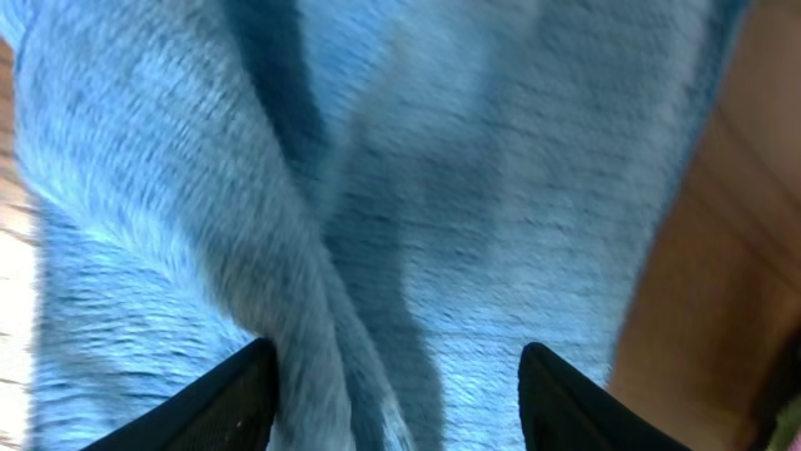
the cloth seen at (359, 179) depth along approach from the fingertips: 5.0 centimeters
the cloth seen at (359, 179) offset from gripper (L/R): 1.2 centimeters to the left
